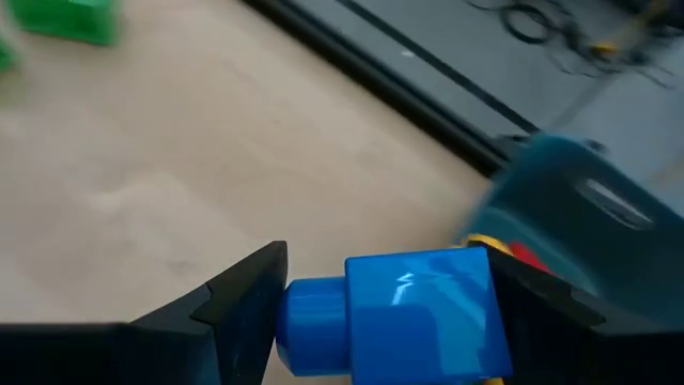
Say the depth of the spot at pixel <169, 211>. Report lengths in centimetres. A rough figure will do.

About 22 centimetres from the camera.

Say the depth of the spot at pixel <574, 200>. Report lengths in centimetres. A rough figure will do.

About 24 centimetres from the camera.

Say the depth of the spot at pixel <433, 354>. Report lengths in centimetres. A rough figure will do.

About 8 centimetres from the camera.

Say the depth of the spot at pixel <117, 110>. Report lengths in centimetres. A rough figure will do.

About 24 centimetres from the camera.

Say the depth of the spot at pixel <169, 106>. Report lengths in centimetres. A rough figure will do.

About 25 centimetres from the camera.

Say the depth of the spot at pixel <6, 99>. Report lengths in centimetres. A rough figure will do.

About 22 centimetres from the camera.

